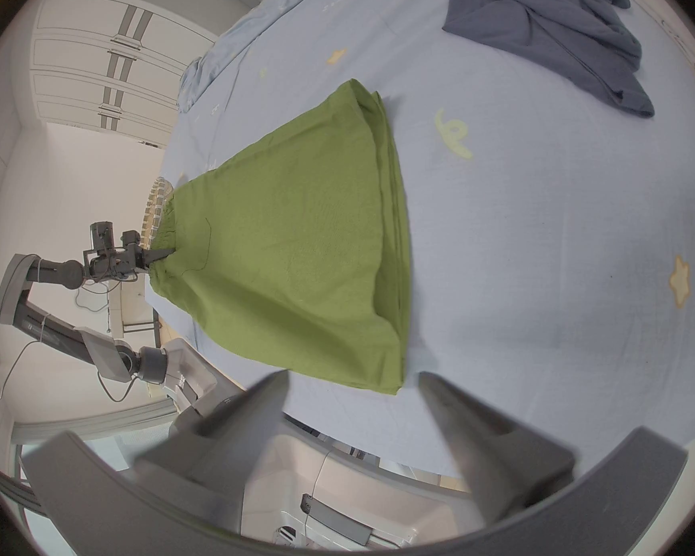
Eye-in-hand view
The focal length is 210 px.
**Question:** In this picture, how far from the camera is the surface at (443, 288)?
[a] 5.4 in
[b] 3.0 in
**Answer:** [a]

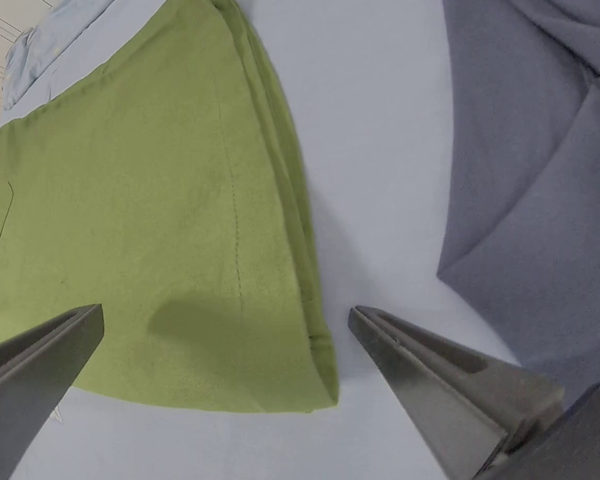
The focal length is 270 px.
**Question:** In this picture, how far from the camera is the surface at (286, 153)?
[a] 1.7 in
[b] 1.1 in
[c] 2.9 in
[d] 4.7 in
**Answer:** [d]

